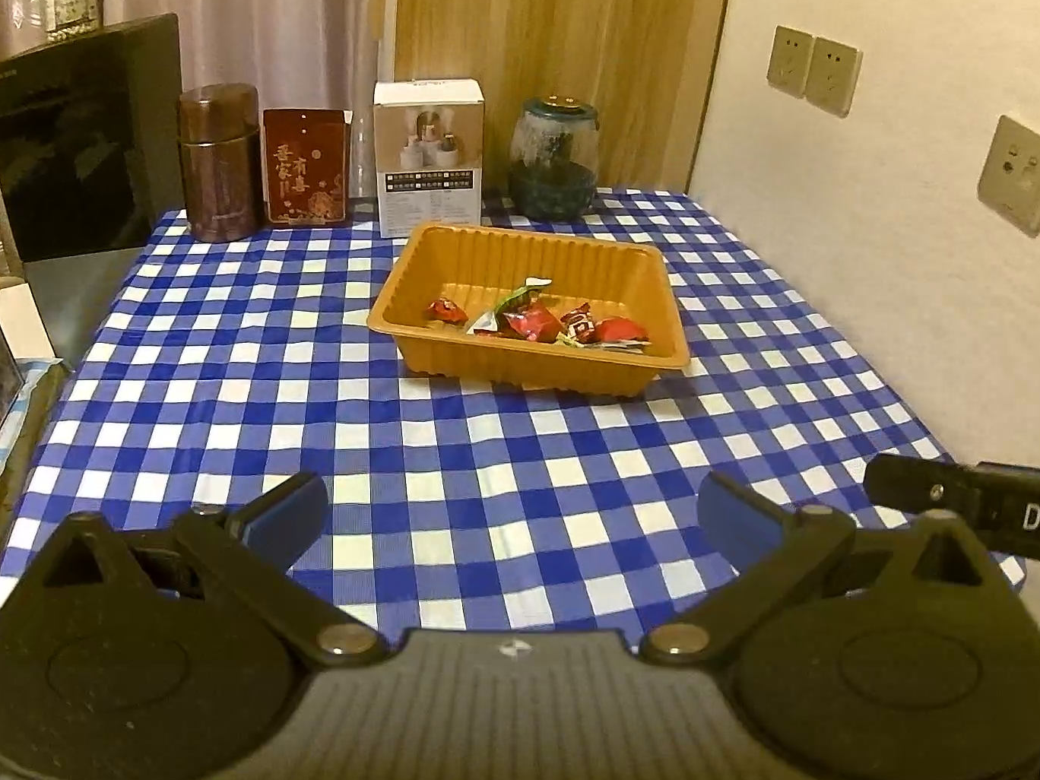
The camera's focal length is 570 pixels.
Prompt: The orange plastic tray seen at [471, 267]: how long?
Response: about 10.8 inches

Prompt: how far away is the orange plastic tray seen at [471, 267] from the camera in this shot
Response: about 25.0 inches

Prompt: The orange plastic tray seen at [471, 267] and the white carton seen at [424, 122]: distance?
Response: about 7.4 inches

